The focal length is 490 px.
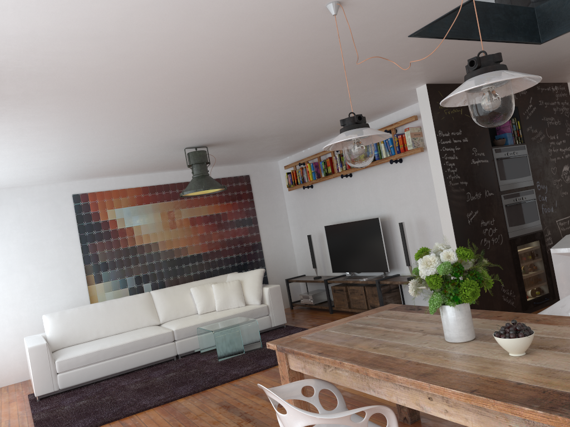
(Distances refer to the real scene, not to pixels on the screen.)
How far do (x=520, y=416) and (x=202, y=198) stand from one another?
6.71 meters

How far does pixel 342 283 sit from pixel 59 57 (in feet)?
18.1

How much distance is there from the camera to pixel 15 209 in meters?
6.51

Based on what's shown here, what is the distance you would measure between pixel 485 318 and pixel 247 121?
332 centimetres

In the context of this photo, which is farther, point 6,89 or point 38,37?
point 6,89

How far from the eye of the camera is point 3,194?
21.2ft

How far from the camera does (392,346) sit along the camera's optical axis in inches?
89.9

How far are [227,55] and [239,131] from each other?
7.81 ft

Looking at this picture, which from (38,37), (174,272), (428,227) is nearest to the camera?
(38,37)

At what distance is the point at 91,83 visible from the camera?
3.20m

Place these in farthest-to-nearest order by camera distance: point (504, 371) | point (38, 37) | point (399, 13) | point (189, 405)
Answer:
point (189, 405)
point (399, 13)
point (38, 37)
point (504, 371)

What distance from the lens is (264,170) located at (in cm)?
841

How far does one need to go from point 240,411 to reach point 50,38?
2.93 meters

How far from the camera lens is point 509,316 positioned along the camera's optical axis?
8.07 feet

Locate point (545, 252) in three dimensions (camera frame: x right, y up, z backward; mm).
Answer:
(2880, -434, -5463)

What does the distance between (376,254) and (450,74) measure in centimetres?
256

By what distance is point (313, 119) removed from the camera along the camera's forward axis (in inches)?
221

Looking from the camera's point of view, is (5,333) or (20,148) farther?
(5,333)

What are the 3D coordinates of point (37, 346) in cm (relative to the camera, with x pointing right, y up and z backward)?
(-260, -140, -519)

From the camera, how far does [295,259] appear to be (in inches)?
336

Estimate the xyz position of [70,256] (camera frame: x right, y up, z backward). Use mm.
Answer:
(-2941, -591, -6767)

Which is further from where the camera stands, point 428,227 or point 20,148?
point 428,227

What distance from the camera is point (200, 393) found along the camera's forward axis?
14.8 ft
